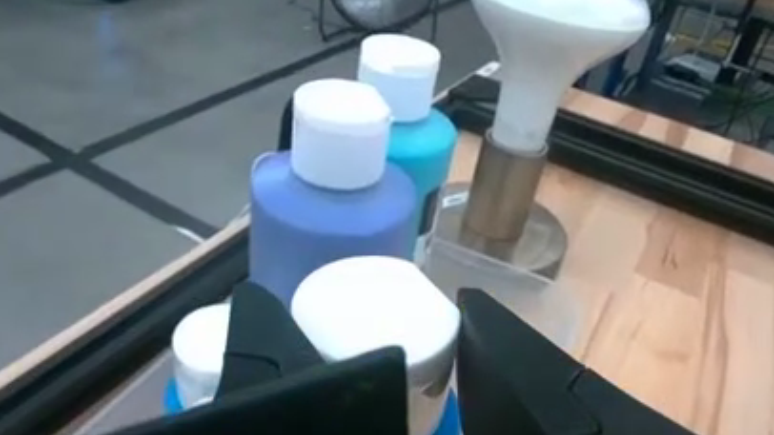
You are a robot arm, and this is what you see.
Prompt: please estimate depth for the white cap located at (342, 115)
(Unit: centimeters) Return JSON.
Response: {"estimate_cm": 16.1}

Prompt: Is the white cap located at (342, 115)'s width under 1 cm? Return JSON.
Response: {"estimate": false}

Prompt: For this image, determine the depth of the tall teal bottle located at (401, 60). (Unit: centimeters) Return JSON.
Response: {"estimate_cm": 20.3}

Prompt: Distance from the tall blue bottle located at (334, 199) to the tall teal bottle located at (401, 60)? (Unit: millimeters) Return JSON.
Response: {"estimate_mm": 60}

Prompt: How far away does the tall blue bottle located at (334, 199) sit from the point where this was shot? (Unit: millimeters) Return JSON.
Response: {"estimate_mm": 169}

